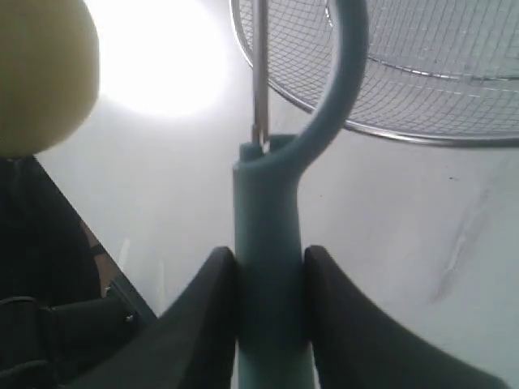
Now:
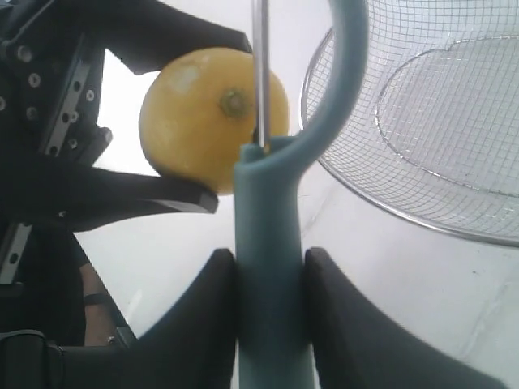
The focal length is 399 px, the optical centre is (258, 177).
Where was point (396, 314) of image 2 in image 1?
[366, 237]
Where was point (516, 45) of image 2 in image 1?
out of view
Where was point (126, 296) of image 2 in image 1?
[115, 247]
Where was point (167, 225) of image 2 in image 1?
[138, 171]
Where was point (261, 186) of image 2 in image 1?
moved
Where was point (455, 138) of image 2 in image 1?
[418, 17]
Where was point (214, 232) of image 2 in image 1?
[181, 172]
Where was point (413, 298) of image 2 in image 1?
[382, 218]
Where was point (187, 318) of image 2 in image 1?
on the gripper
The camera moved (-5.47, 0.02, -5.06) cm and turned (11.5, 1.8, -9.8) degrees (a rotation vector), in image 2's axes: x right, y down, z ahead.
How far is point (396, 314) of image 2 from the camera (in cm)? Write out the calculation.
Same point in image 1: (366, 237)
Lens distortion: small
Corrected for the turn = (366, 237) rotated by (-11.5, -1.8, 9.8) degrees = (339, 339)
Shift in x = 339 - 396 = -57 px
Pixels from centre = 339 - 258 = 81 px
Depth = (focal length * move right - pixels from centre * move ahead) / shift = (399 * (-5.47) - 81 * (-5.06)) / (-57) = (-2182.53 - (-409.86)) / (-57) = -1772.67 / (-57) = 31.1 cm
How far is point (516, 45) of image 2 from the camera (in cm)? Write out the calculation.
Same point in image 1: out of view, so can't triangulate
Depth by eye ~ 33.1 cm
